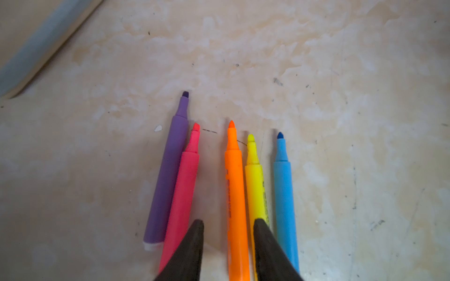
### Which is closer to the manipulator's fingertips, the orange plastic marker pen seen at <238, 242> or the blue plastic marker pen seen at <286, 232>?
The orange plastic marker pen.

### Quick one: in the hand's frame, is the yellow plastic marker pen seen at <253, 169> up or down from the tool line, and how far?
Up 0.3 inches.

### Left/right offset of the purple pen seen at <161, 203> with respect to the end effector?
Left 2.0 inches.

### What distance along the pointing axis separates the jaws from the pink pen seen at <181, 201>?
Roughly 1.0 inches.

### In the approach direction, what's the distance between the fingertips and the purple pen seen at <161, 203>?
Roughly 0.9 inches.

### What's the sideways correction so the jaws line up with the pink pen seen at <181, 201>?
Left 1.4 inches.

### What lateral offset separates the yellow plastic marker pen seen at <253, 169> from the gripper's fingertips?
Right 0.9 inches.

### Depth of the yellow plastic marker pen seen at <253, 169> from the viewer?
Roughly 5.1 inches.

